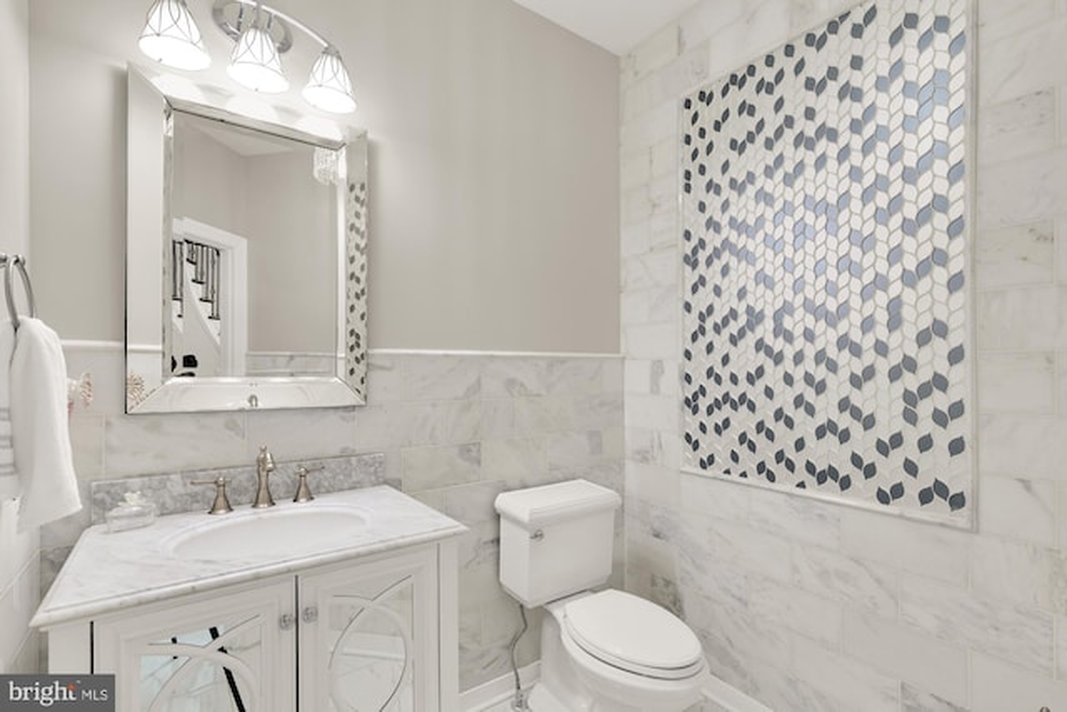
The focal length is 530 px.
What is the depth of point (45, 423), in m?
0.91
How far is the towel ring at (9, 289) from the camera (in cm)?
88.0
